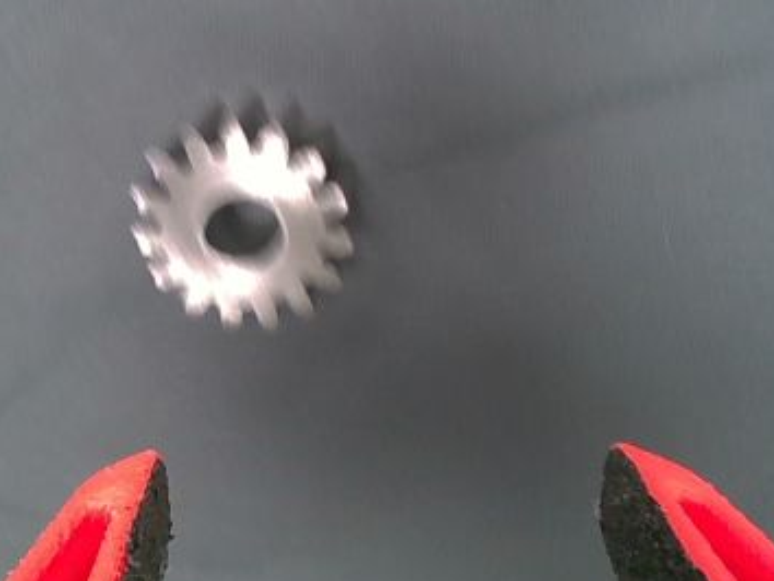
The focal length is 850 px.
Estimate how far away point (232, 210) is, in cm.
16.7
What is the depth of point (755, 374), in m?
0.193
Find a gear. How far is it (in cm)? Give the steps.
Location: (267, 184)
Opposite edges: (242, 129), (242, 313)
Span in pixels = 313 − 129 = 184 px
True span ≈ 3.7 cm
Depth = focal length × true span / span in pixels = 850 × 3.7 / 184 = 17.1 cm
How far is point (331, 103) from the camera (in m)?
0.173
